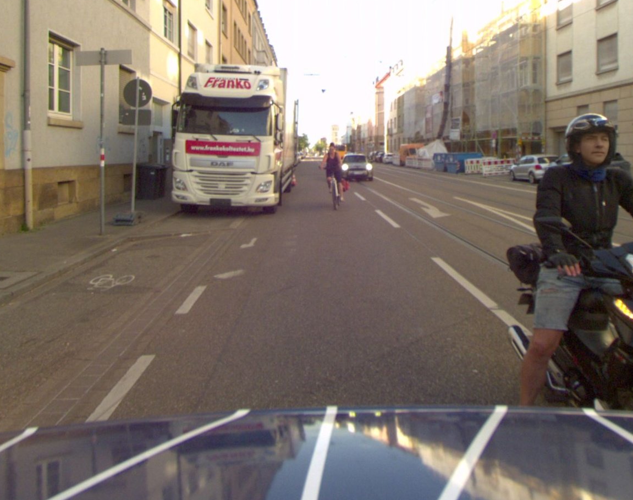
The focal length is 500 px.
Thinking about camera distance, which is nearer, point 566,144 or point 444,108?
point 566,144

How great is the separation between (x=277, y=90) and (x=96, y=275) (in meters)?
7.55

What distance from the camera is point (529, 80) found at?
98.2 feet

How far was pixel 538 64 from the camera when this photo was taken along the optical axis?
28967 mm

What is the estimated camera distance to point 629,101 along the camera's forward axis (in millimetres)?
21747

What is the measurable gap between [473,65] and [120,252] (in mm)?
41366

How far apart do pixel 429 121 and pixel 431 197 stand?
37549 millimetres

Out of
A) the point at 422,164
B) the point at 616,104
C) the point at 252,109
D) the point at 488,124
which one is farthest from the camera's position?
the point at 422,164

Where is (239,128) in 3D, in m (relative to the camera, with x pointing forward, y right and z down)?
(11.39, -1.78, -2.83)

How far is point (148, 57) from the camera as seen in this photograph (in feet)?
50.7

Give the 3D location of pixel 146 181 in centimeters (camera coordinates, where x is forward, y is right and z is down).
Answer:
(1486, -501, -207)

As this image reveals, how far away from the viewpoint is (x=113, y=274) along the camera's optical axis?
713 centimetres

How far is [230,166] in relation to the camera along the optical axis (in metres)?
11.3

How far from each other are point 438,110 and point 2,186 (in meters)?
45.1

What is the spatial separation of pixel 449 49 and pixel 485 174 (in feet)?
57.2

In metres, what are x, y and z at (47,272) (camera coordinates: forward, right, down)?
(7.04, -3.61, 0.25)

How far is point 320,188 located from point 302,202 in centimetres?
615

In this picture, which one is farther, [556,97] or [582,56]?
[556,97]

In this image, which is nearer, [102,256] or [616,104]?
[102,256]

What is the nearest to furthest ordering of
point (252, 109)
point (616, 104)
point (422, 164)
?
point (252, 109) < point (616, 104) < point (422, 164)

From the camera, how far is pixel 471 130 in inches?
1732

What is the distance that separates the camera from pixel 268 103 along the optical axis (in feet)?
37.1

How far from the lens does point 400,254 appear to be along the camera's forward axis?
8101 millimetres
